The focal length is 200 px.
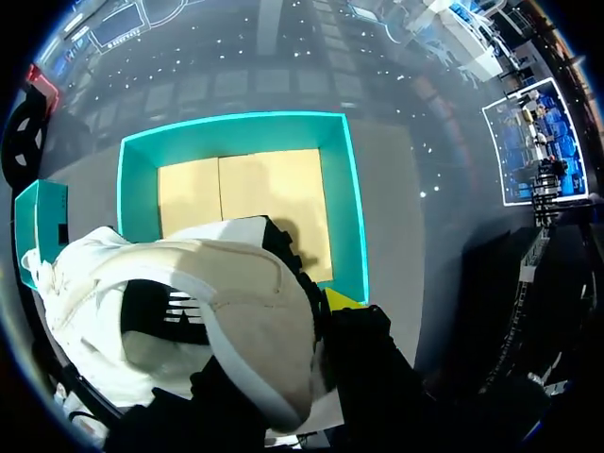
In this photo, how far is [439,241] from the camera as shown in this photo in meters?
0.50

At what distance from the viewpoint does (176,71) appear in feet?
1.13

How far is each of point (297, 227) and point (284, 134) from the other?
180 millimetres

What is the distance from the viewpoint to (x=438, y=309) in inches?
19.63

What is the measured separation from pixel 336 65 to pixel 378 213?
1.421 feet

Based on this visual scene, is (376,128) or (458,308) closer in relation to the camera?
(376,128)

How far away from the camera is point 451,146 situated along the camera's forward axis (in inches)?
21.15

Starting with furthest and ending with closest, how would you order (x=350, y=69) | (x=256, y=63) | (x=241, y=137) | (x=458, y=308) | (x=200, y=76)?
(x=458, y=308), (x=350, y=69), (x=256, y=63), (x=200, y=76), (x=241, y=137)

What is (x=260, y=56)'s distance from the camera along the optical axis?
39.9 centimetres

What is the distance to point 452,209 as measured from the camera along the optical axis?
519 millimetres

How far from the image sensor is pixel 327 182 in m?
0.39

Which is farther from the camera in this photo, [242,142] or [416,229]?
[416,229]

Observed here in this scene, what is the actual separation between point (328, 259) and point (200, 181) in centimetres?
30.6

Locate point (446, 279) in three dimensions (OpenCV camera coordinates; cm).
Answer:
(45.4, 20.2, 50.8)

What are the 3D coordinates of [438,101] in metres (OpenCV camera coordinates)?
(0.502, -0.440, 0.542)

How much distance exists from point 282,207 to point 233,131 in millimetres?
173

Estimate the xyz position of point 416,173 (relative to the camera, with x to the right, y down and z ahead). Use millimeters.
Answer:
(305, -122, 485)

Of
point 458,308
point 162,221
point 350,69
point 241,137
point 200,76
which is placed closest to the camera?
point 241,137

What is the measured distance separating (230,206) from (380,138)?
395mm

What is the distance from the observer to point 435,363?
50.5 cm

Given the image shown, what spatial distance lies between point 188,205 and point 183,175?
2.51 inches

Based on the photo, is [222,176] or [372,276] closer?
[222,176]

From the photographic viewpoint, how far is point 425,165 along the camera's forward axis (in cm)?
49.5
